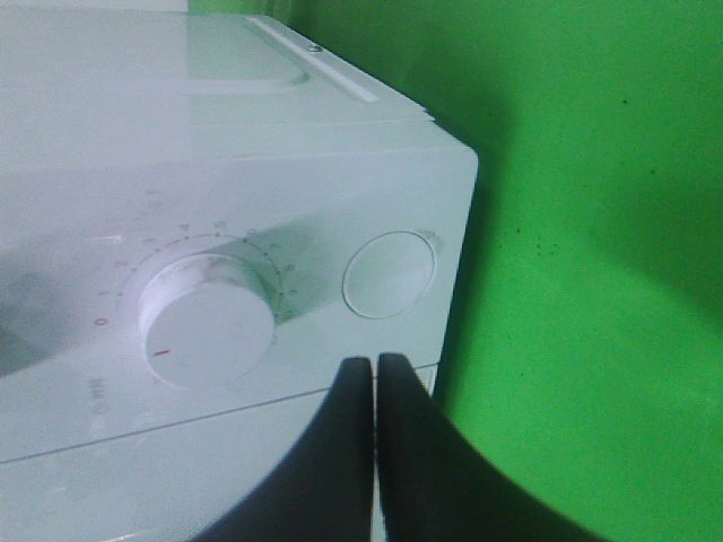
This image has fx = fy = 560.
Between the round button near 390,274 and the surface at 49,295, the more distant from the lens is the round button near 390,274.
